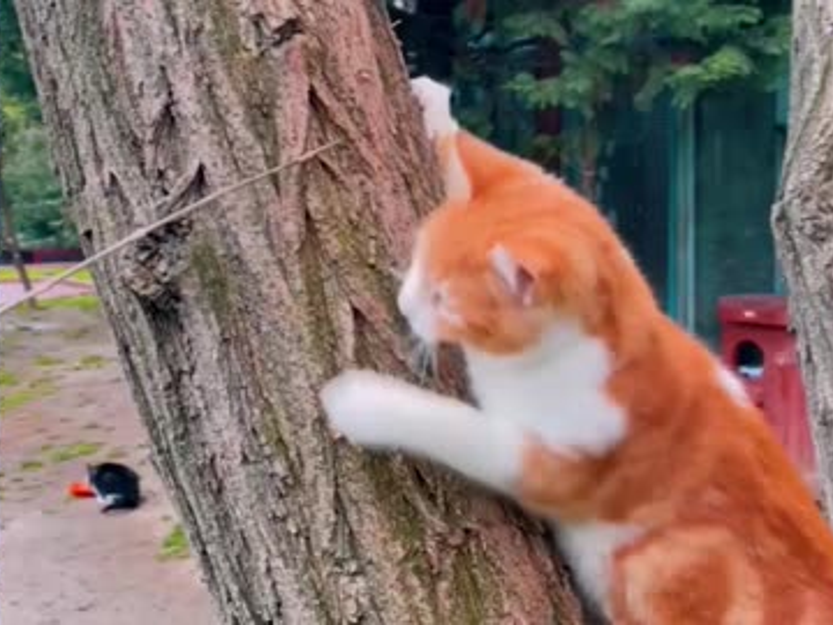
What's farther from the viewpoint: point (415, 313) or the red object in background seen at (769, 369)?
the red object in background seen at (769, 369)
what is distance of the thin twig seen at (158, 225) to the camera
1.45 m
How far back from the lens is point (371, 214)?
1.50 m
